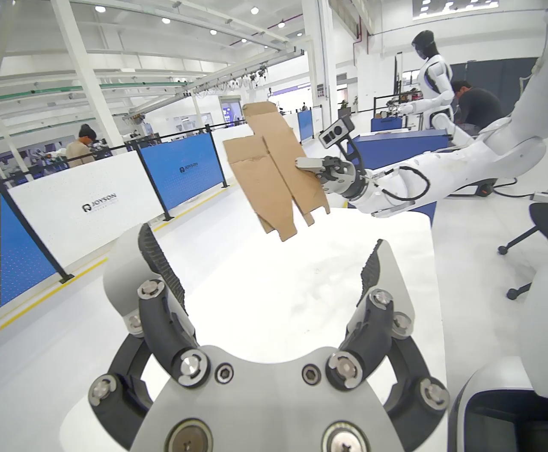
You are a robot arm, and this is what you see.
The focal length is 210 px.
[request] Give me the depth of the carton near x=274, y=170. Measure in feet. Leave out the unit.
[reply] 1.1
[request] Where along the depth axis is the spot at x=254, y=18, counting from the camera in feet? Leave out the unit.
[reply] 16.7
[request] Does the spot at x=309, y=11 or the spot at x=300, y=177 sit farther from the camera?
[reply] spot at x=309, y=11
